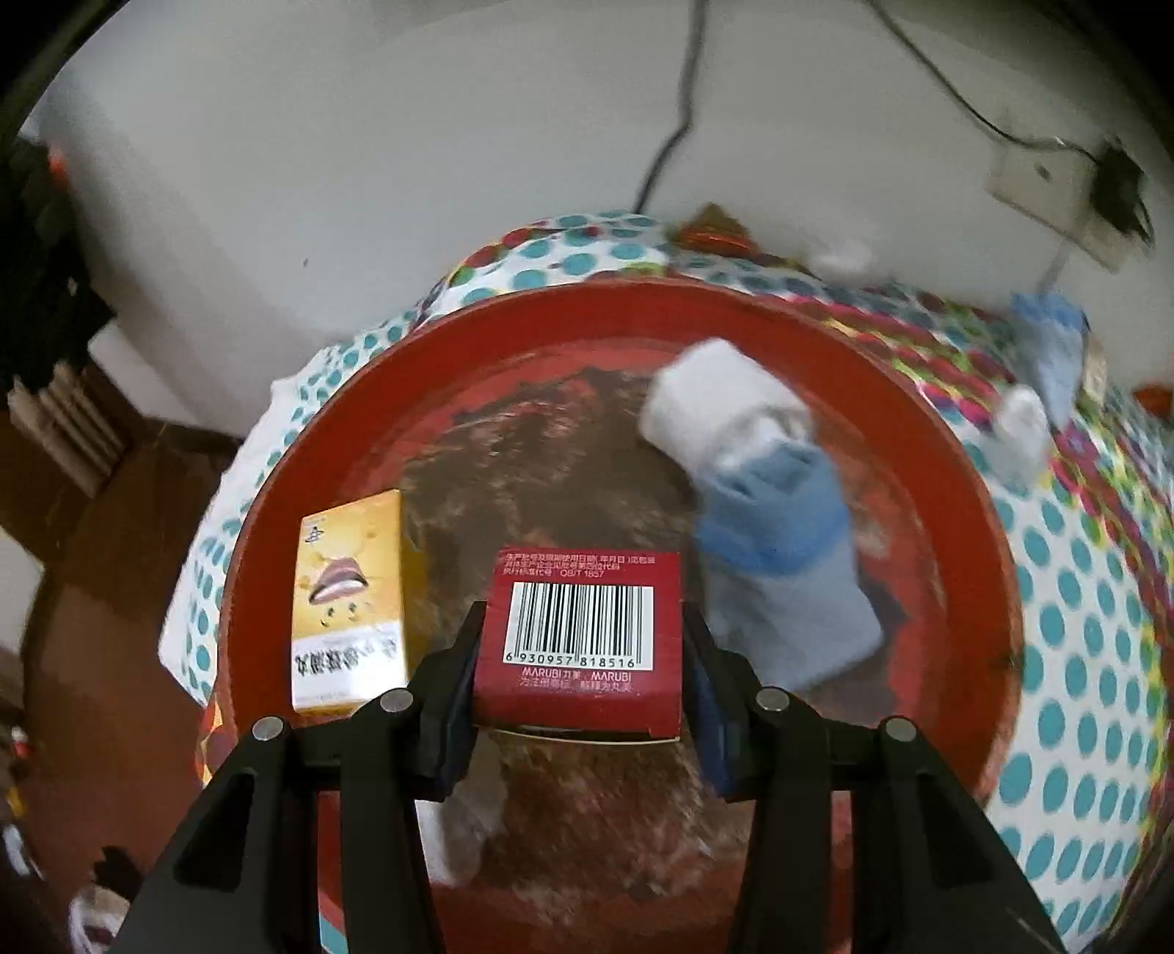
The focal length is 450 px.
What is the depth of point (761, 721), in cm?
6.9
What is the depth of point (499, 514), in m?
0.198
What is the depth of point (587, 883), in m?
0.110
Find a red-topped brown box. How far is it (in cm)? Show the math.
Pixel: (580, 634)
Edge pixels: (480, 642), (681, 648)
Size in pixels = √((681 − 480)² + (648 − 642)²) = 201 px
True size ≈ 4.3 cm
Depth = focal length × true size / size in pixels = 450 × 4.3 / 201 = 9.6 cm
